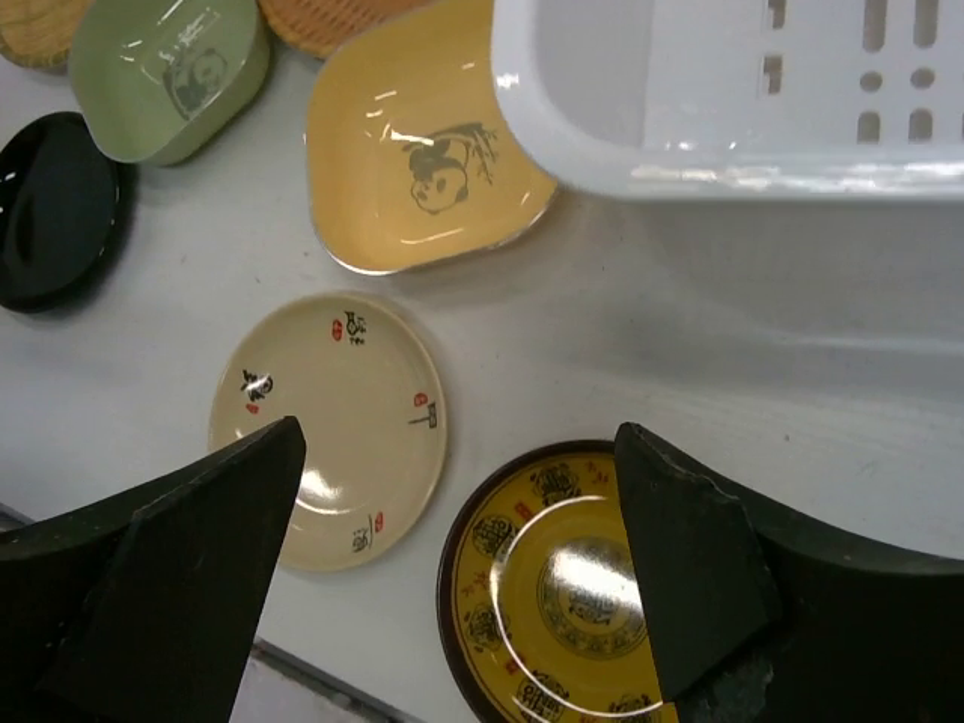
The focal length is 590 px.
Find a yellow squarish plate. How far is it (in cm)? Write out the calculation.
Location: (419, 173)
Edge pixels: (373, 30), (453, 255)
Span in pixels = sqrt((453 - 373)^2 + (255 - 30)^2) = 239 px
Physical span: about 13.4 cm
Depth = focal length * physical span / span in pixels = 590 * 13.4 / 239 = 33.1 cm
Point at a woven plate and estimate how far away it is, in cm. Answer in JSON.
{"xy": [312, 26], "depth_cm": 35.9}
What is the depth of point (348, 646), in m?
0.318
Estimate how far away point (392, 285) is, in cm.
33.7
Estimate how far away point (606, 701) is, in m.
0.267
